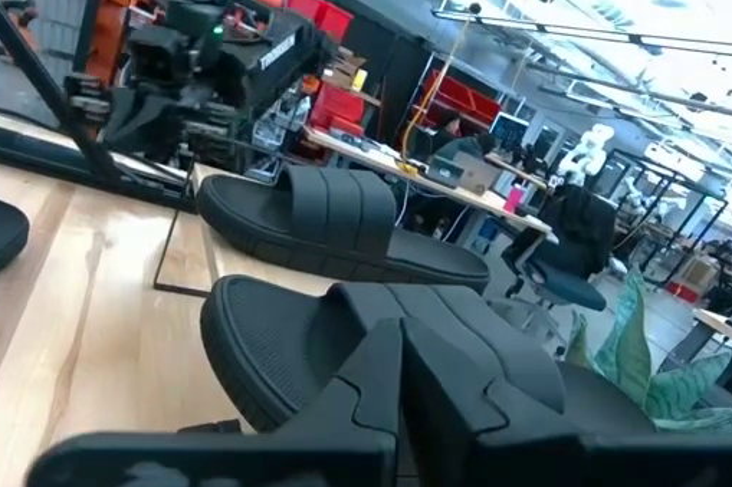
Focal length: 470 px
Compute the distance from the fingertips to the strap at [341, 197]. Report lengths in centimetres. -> 23.3
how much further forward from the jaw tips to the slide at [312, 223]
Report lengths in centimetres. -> 21.6
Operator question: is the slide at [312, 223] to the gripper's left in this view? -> yes
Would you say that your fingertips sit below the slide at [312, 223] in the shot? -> yes
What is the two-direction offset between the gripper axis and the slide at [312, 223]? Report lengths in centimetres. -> left 3.8, down 3.7
